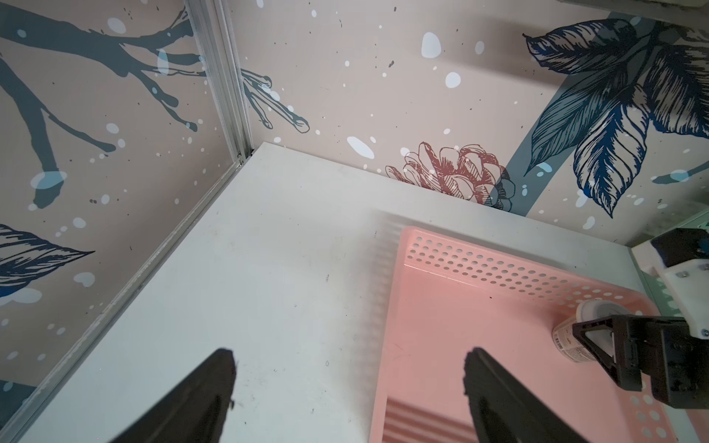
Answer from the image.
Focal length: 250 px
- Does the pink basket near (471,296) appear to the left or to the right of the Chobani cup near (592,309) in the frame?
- left
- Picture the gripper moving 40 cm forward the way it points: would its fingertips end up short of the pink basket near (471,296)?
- no
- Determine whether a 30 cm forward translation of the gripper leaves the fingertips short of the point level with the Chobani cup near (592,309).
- no
